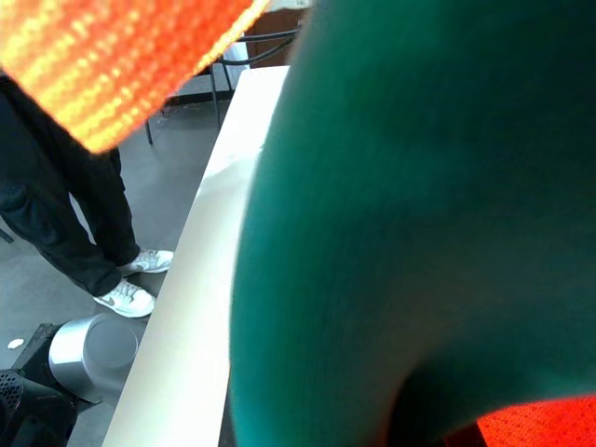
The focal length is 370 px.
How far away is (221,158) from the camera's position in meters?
0.49

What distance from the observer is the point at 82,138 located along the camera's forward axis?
8.7 centimetres

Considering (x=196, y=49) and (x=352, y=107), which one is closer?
(x=352, y=107)

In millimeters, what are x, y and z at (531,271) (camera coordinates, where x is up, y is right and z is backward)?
(-8, 40, -61)

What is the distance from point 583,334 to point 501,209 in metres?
0.03

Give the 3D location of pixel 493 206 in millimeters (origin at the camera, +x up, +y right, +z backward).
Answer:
(2, 28, -52)

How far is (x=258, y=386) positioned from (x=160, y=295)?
0.26m

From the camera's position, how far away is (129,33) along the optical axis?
7.4 centimetres

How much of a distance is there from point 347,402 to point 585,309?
1.76 inches

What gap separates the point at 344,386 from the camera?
6.7cm

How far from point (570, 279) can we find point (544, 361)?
0.076 ft

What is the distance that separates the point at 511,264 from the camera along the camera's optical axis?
0.06 m

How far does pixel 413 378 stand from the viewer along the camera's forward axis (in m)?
0.08

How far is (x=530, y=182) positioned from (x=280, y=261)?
0.04 metres

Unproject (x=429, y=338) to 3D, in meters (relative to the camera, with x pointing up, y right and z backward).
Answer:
(-0.024, 0.028, -0.074)

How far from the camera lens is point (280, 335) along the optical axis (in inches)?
2.54

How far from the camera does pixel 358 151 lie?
51mm

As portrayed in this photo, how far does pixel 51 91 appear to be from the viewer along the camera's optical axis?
0.08 metres

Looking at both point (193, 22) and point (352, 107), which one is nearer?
point (352, 107)
